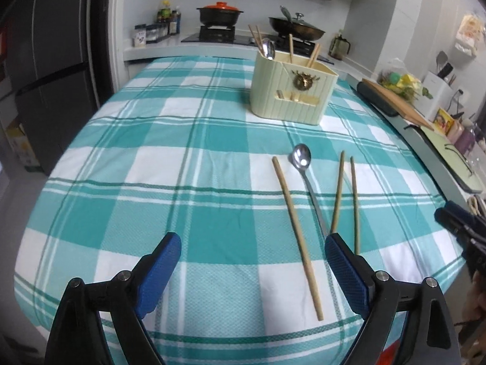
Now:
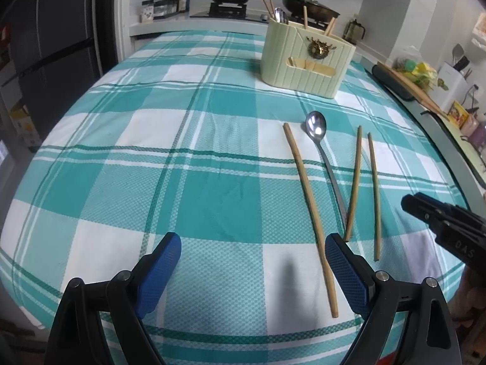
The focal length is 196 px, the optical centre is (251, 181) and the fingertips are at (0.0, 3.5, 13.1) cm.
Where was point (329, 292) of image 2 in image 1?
[315, 300]
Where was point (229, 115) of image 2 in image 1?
[224, 151]
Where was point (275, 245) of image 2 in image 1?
[268, 265]
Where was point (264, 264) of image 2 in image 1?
[260, 281]
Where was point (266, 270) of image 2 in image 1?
[262, 285]
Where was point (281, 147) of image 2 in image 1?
[271, 180]
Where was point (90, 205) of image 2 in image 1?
[109, 237]
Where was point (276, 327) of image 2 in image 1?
[273, 329]
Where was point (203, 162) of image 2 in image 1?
[205, 198]
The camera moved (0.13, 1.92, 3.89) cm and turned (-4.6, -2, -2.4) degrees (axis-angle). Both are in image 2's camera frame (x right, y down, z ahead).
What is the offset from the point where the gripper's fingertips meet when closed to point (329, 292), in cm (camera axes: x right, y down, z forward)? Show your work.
Same point in image 1: (315, 300)
Lens distortion: too large to triangulate
Depth by eye ≈ 13.2 cm
Right of the camera ≈ 6.4 cm
Down from the camera ≈ 9.1 cm
Offset = (right, down, depth) − fingertips = (6.4, 9.1, 13.2) − (0.0, 3.5, 13.1) = (6.4, 5.6, 0.1) cm
Between the fingers? no
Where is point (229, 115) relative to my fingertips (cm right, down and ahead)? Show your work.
Same point in image 1: (224, 151)
Lens distortion: too large to triangulate
Depth by eye ≈ 25.5 cm
Right of the camera ≈ -3.0 cm
Down from the camera ≈ -9.0 cm
Offset = (right, down, depth) − fingertips = (-3.0, -9.0, 25.5) − (0.0, 3.5, 13.1) = (-3.0, -12.5, 12.4) cm
Between the fingers? no
